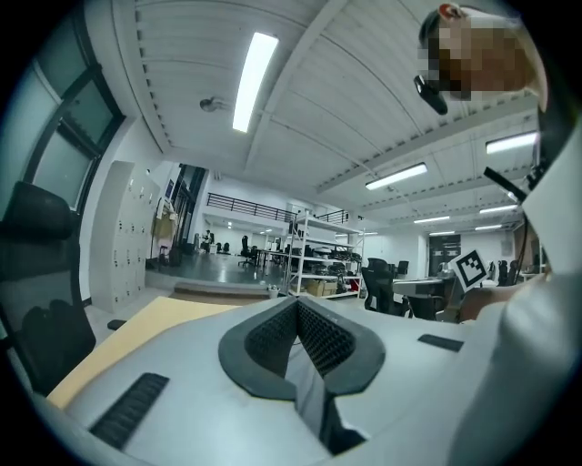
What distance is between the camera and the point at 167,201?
8.450ft

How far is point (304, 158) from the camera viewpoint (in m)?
2.503

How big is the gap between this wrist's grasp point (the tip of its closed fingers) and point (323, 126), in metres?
2.249

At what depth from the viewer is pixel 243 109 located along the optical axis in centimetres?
115.3

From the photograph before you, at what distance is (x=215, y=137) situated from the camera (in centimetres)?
199.6

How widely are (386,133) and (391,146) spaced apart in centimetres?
31.7

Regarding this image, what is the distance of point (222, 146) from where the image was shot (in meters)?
2.253

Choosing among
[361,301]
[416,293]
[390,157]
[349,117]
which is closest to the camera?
[416,293]

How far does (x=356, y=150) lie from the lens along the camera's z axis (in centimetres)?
204.8

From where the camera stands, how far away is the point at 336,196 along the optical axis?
393.3 centimetres

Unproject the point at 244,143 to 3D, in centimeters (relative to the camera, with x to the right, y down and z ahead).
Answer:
(-91.2, -158.5, 216.3)

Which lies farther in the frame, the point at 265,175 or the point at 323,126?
the point at 265,175

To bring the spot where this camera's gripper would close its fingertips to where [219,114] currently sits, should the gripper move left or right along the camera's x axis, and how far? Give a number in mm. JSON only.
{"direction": "left", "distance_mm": 1107}

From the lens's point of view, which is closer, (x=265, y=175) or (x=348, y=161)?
(x=348, y=161)

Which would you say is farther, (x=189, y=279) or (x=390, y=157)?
(x=189, y=279)

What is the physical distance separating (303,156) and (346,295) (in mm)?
3602

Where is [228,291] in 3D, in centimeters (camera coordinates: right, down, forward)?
(-127.0, 117.6, 237.8)

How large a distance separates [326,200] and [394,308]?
3.126 metres

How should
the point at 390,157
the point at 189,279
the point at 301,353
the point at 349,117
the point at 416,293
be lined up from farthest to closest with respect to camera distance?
the point at 189,279 → the point at 390,157 → the point at 349,117 → the point at 301,353 → the point at 416,293

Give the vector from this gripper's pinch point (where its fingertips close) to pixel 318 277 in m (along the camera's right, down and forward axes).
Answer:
(0.512, 0.947, 2.747)

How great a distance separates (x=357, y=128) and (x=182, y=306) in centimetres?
259.8

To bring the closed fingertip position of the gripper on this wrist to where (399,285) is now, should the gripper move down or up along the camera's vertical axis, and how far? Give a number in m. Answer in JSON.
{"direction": "down", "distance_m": 0.062}

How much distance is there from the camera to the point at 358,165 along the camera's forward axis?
7.896 ft

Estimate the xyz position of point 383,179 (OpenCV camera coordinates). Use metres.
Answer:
(1.585, -0.915, 2.131)

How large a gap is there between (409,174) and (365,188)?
4.921ft

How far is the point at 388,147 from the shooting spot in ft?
5.834

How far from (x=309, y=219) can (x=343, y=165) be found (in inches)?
51.91
